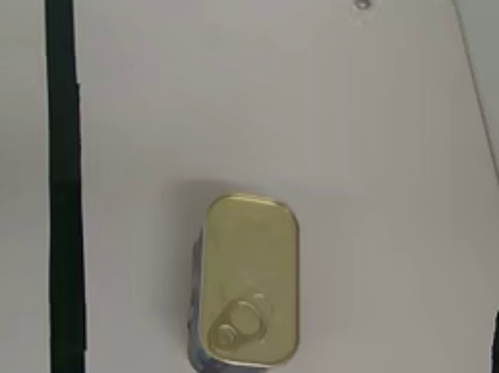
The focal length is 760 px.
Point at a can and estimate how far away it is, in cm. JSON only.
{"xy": [242, 302], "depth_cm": 41.7}
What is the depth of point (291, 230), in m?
0.441
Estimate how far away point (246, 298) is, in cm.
41.8
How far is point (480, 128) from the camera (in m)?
0.584
